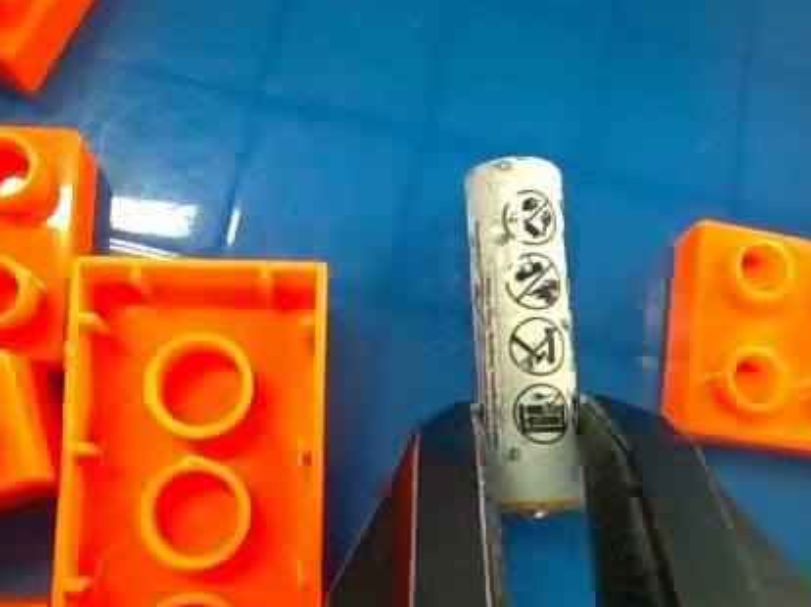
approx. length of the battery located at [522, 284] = 2.0 in.
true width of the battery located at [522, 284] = 0.5 in.
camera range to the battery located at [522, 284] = 4.2 in.
